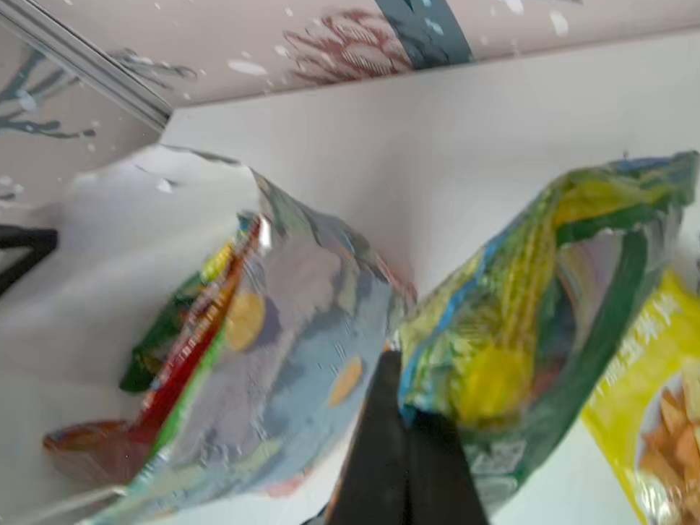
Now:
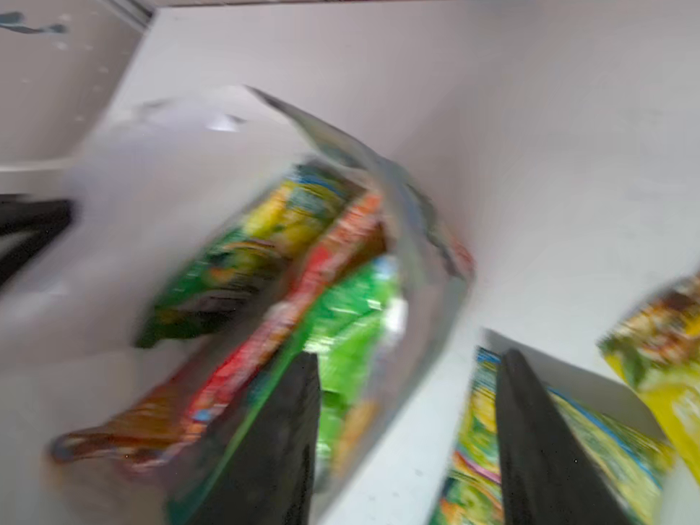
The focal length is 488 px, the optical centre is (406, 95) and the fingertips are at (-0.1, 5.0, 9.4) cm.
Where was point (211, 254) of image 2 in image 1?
[177, 299]
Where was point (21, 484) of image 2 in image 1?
[28, 457]
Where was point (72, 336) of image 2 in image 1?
[62, 354]
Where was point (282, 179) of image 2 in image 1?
[232, 233]
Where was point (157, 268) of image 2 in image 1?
[133, 311]
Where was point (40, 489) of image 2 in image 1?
[42, 464]
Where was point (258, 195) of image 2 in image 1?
[214, 248]
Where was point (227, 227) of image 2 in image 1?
[192, 276]
